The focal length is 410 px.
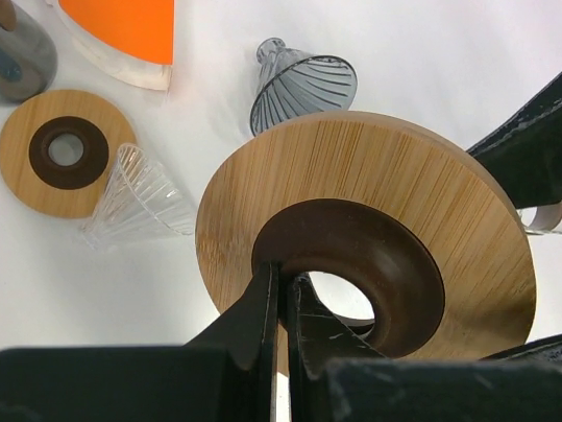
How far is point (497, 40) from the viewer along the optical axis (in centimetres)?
49.8

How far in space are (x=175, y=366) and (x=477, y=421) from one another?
2.3cm

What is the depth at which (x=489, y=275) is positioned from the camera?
0.119 meters

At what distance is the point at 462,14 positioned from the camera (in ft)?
1.615

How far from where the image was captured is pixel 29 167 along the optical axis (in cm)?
36.4

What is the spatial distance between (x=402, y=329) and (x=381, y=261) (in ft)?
0.084

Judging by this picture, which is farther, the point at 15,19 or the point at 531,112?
the point at 15,19

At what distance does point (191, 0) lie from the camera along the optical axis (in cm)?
42.5

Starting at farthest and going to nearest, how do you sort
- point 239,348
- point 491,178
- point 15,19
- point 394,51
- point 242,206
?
1. point 394,51
2. point 15,19
3. point 242,206
4. point 491,178
5. point 239,348

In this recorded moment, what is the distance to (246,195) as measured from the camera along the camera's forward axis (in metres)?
0.140

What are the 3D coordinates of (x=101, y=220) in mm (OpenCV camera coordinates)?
(-169, 9, 382)

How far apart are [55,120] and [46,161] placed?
0.039 metres

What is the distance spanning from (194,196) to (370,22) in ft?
0.918

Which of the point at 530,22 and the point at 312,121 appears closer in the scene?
the point at 312,121

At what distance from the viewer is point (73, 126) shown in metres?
0.374

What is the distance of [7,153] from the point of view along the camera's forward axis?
1.188ft

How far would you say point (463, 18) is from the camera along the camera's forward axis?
1.612 ft

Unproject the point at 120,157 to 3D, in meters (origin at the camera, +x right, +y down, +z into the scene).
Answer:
(-0.149, -0.050, 0.377)

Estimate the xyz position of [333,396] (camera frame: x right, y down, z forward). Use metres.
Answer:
(0.004, 0.015, 0.032)

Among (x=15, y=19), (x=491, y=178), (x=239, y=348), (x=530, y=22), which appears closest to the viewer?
(x=239, y=348)

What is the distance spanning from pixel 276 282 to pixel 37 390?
0.093 meters

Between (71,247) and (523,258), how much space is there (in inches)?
14.58

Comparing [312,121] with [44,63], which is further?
[44,63]
